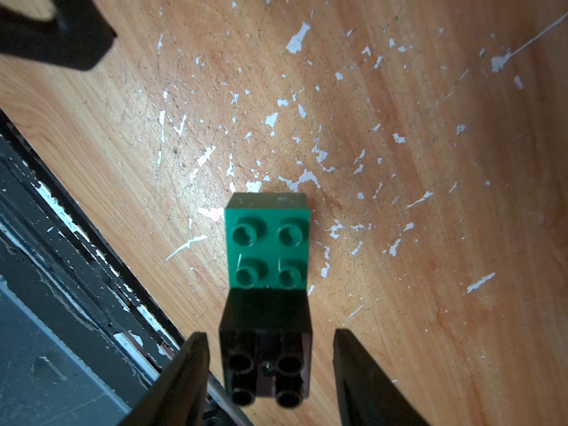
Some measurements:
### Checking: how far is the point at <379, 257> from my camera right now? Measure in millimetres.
I'd estimate 226 millimetres.

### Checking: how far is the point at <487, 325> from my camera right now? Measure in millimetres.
I'd estimate 252 millimetres.

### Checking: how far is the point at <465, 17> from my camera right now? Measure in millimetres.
I'd estimate 164 millimetres.

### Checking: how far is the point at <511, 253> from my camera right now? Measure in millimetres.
I'd estimate 224 millimetres.

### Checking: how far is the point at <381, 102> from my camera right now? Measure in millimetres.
I'd estimate 181 millimetres.

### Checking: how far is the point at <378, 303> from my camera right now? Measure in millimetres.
I'd estimate 243 millimetres.

